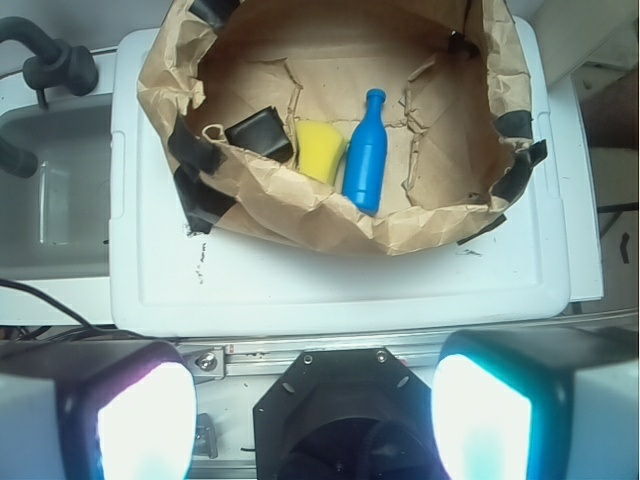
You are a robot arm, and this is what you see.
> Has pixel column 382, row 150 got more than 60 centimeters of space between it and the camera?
No.
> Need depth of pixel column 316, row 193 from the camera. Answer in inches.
Roughly 7 inches.
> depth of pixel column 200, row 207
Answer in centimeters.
Approximately 24 centimeters.
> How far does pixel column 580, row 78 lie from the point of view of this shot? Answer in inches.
About 12 inches.
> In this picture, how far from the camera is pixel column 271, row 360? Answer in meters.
It's 0.30 meters away.
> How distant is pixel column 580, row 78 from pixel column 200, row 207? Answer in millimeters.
Roughly 402 millimeters.
